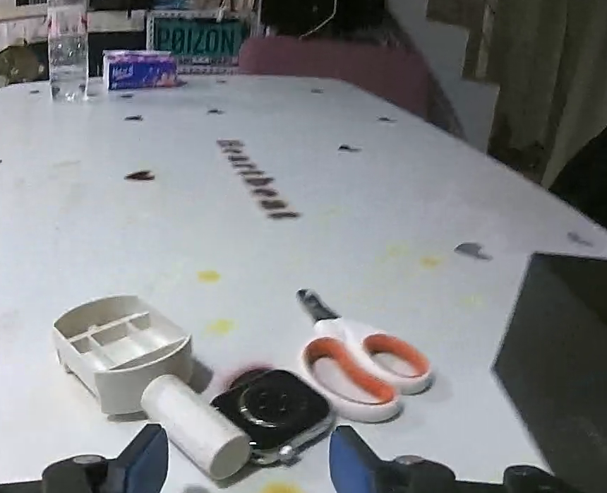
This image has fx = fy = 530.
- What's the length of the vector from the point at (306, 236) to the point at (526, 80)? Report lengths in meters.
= 2.695
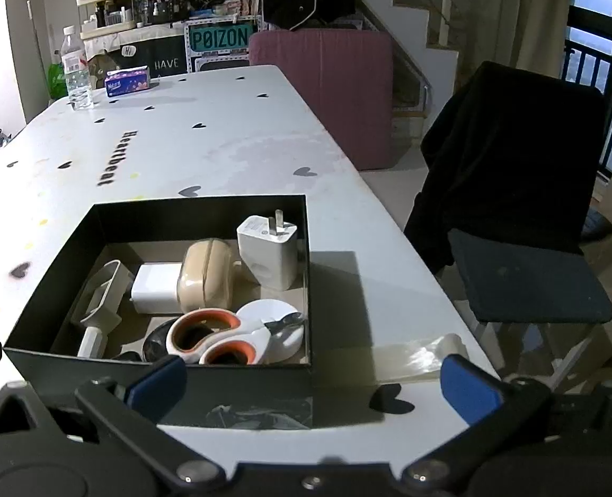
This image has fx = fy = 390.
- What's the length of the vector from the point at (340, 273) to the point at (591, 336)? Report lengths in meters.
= 0.815
